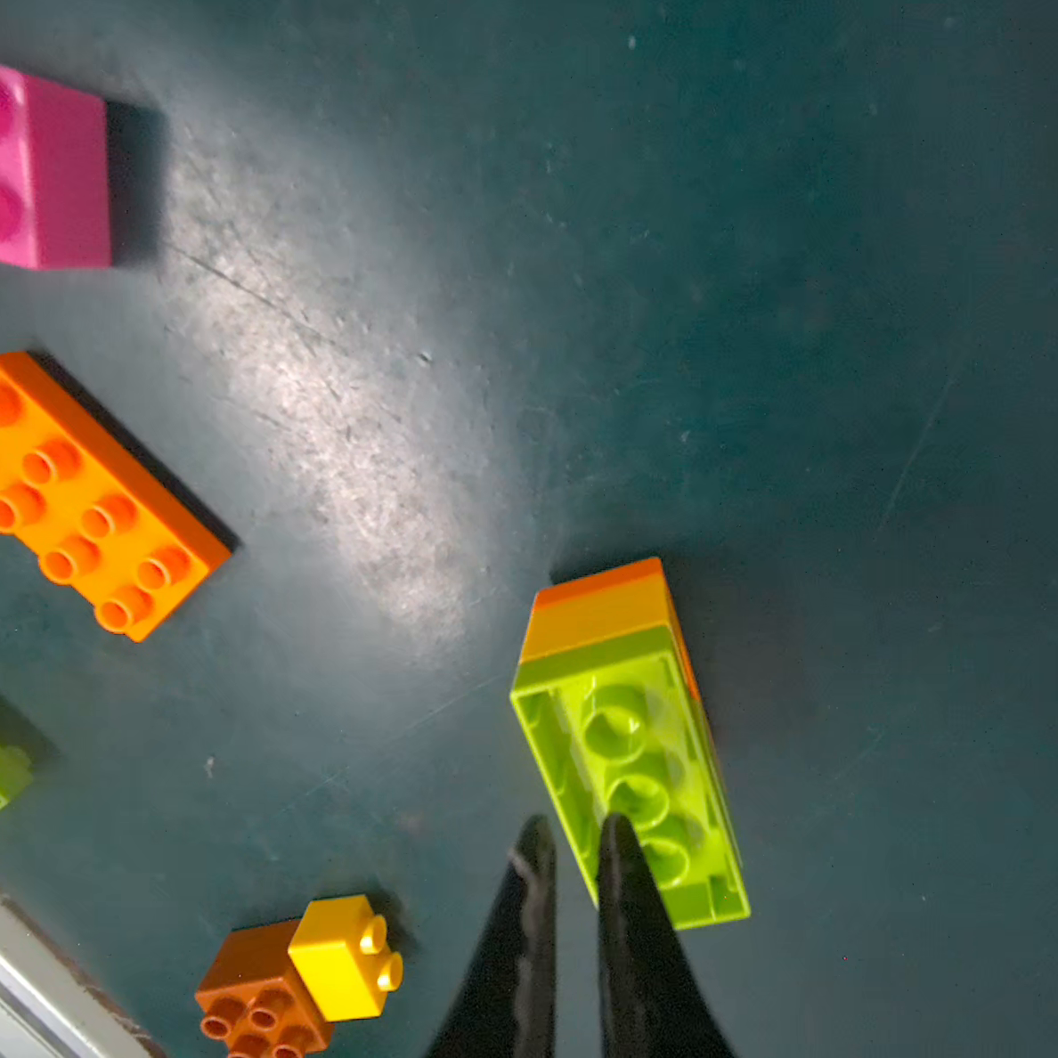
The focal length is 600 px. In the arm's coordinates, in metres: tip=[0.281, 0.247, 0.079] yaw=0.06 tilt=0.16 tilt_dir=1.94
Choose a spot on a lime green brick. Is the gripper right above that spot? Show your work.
Lime green brick: at (628, 767)
Going straight down, the gripper lands at: (575, 739)
Offset right in the picture ≈ 0.011 m
Offset up in the picture ≈ -0.005 m
Picture right, in the arm's axes = (cos(yaw), sin(yaw)) = (cos(0.06), sin(0.06)) = (0.998, 0.060)
Picture up, in the arm's axes = (-sin(yaw), cos(yaw)) = (-0.060, 0.998)
Move = offset right × picture right + offset up × picture up = 0.011 × (0.998, 0.060) + (-0.005) × (-0.060, 0.998) = (0.011, -0.004) m
Target = tip + move = (0.281, 0.247) + (0.011, -0.004) = (0.292, 0.243) m
Length of the move = √(0.011² + (-0.004)²) = 0.012 m
Lined up (within 0.02 m)? 0.012 < 0.02, so yes
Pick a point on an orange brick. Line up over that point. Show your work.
Orange brick: at (595, 611)
Going straight down, the gripper lands at: (575, 739)
Offset right in the picture ≈ 0.003 m
Offset up in the picture ≈ 0.017 m
Picture right, in the arm's axes = (cos(yaw), sin(yaw)) = (cos(0.06), sin(0.06)) = (0.998, 0.060)
Picture up, in the arm's axes = (-sin(yaw), cos(yaw)) = (-0.060, 0.998)
Move = offset right × picture right + offset up × picture up = 0.003 × (0.998, 0.060) + 0.017 × (-0.060, 0.998) = (0.002, 0.017) m
Target = tip + move = (0.281, 0.247) + (0.002, 0.017) = (0.283, 0.264) m
Length of the move = √(0.002² + 0.017²) = 0.017 m
Lined up already (within 0.02 m)? 0.017 < 0.02, so yes
